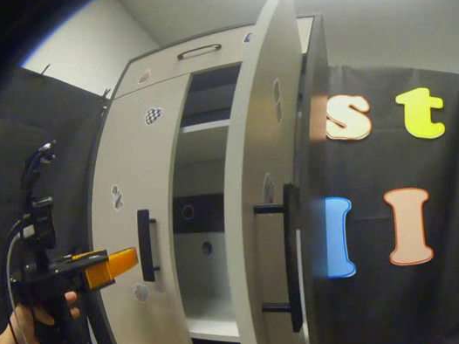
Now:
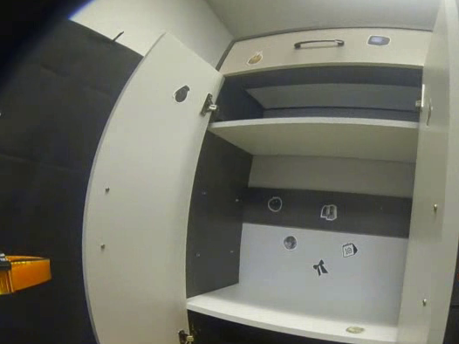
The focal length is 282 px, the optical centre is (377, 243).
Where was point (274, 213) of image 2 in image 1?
[188, 221]
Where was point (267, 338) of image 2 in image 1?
out of view
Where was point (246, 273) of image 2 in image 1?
hidden
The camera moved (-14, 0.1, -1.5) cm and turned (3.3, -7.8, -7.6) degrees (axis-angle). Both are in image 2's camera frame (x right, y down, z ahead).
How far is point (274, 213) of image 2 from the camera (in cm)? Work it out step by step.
In image 1: (188, 221)
Lens distortion: too large to triangulate
Depth ~ 76.1 cm
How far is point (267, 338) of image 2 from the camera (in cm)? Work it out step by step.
In image 1: out of view, so can't triangulate
Depth ~ 73.0 cm
